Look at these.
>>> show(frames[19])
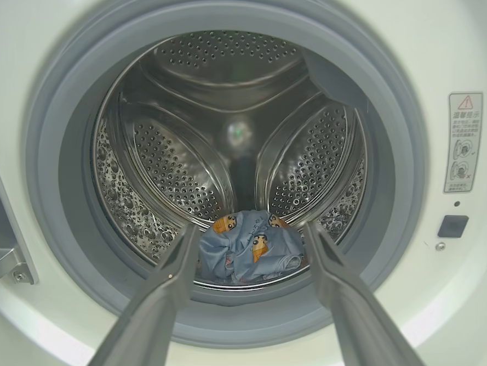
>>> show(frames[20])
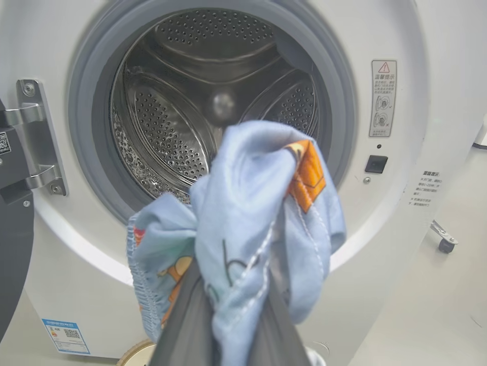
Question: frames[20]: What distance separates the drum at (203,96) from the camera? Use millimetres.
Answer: 320mm

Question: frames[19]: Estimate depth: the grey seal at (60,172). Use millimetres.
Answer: 210mm

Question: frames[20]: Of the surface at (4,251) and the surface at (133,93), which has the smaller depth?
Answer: The surface at (4,251)

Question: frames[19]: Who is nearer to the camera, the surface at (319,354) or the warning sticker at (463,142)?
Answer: The warning sticker at (463,142)

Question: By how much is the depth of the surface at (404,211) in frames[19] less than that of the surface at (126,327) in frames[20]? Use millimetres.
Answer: 199mm

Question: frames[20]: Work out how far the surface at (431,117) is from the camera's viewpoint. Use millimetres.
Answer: 261mm

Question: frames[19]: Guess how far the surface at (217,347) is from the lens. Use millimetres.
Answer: 278mm

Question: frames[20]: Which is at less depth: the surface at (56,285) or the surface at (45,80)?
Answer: The surface at (45,80)

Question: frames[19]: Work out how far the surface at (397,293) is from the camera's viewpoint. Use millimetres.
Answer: 240mm

